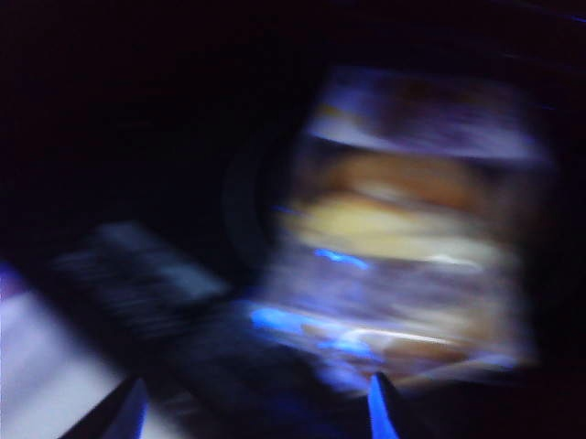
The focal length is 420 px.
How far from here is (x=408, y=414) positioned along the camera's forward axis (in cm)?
8.4

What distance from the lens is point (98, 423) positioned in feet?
0.256
